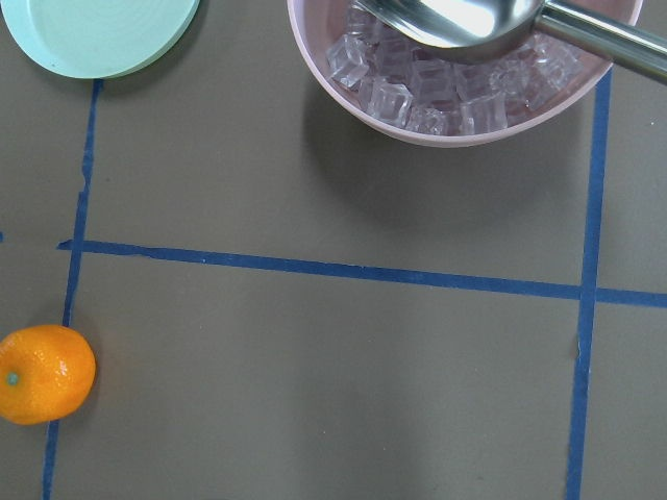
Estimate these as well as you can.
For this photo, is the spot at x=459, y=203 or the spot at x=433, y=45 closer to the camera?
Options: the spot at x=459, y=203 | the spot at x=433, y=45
the spot at x=433, y=45

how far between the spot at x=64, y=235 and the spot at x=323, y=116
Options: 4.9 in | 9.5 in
9.5 in

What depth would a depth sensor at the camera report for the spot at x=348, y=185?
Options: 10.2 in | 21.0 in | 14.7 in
14.7 in

